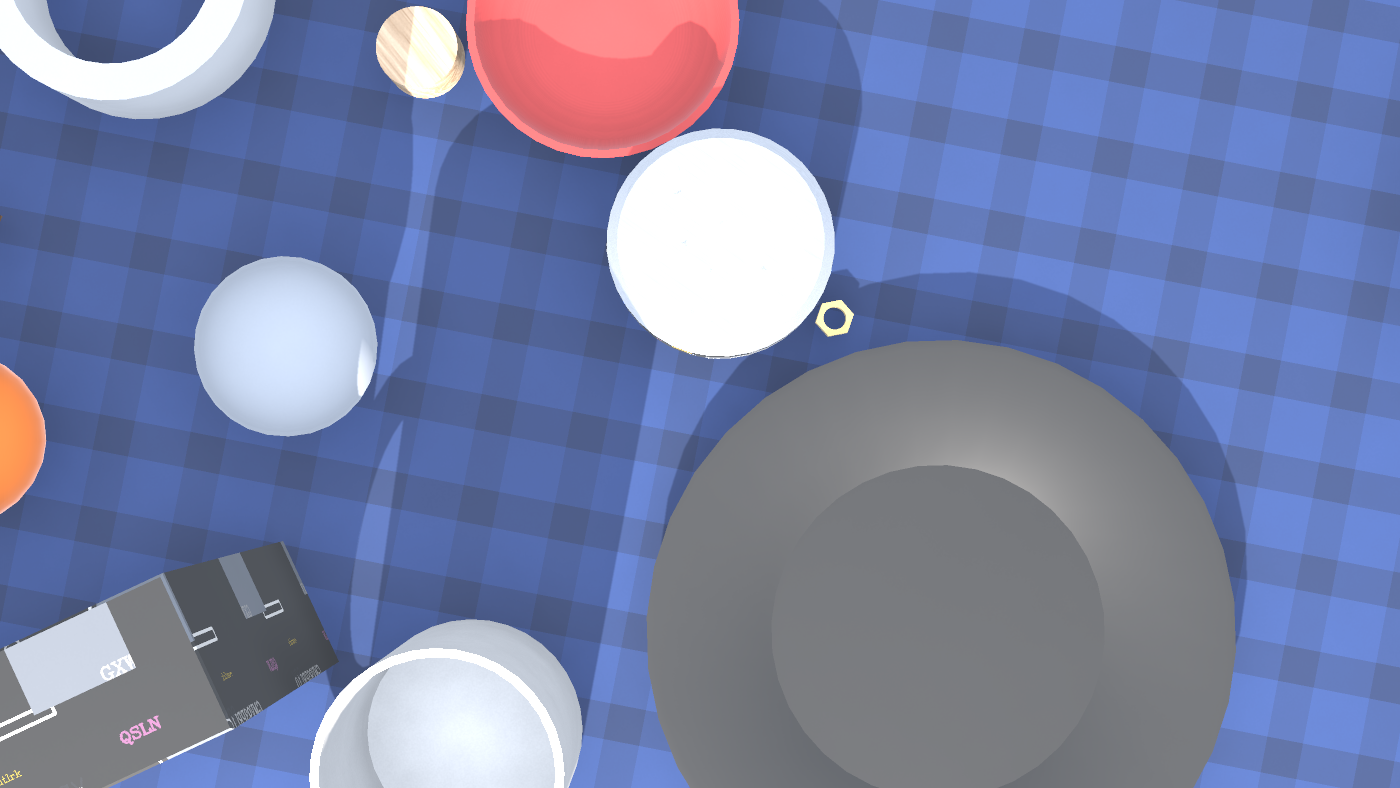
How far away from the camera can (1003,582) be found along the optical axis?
32.49 inches

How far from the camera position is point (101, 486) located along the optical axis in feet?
2.723

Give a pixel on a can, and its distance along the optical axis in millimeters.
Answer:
(720, 243), 796 millimeters

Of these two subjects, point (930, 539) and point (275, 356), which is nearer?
point (275, 356)

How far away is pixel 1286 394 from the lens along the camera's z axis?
83.0 centimetres

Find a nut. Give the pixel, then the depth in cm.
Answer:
[834,305], 82.4 cm

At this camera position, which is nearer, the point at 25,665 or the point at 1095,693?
the point at 25,665

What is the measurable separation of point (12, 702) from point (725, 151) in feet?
1.054

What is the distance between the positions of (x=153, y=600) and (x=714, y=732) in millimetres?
251

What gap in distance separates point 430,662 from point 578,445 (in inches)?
3.96

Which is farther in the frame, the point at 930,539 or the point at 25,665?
the point at 930,539

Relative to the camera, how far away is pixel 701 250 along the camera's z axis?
796 millimetres

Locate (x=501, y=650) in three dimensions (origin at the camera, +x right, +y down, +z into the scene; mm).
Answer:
(-70, 90, 754)

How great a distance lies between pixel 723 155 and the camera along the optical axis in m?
0.797

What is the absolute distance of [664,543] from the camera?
0.815 metres

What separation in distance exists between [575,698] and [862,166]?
9.15 inches

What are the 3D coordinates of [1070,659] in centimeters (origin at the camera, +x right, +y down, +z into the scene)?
(14.2, 10.2, 82.5)

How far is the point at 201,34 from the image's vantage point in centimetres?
78.5

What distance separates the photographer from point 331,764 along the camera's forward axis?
0.744 m
